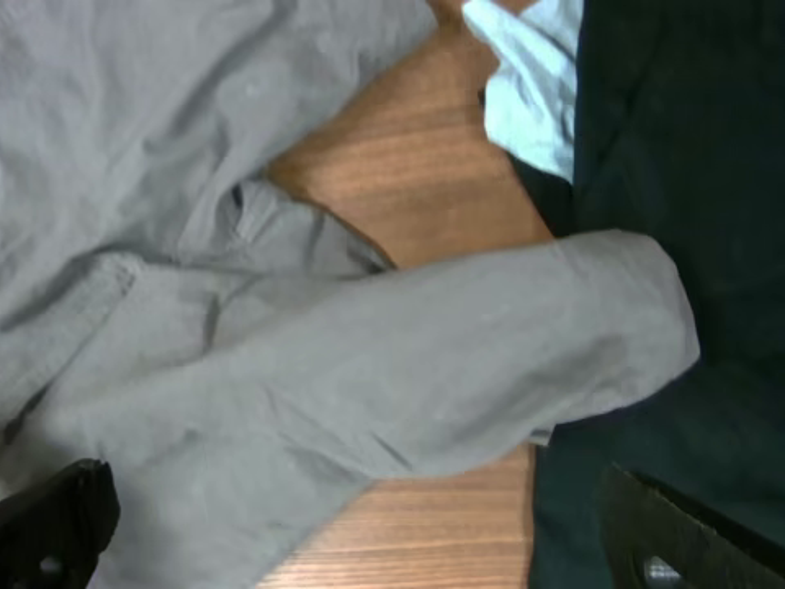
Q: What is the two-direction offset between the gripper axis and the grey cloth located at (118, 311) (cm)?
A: Left by 17.6cm, down by 10.3cm.
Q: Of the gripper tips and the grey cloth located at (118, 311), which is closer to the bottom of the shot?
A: The gripper tips.
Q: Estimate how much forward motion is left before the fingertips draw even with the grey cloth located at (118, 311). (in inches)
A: Approx. 10.9in.
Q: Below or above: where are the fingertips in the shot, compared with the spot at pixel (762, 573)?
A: Above.
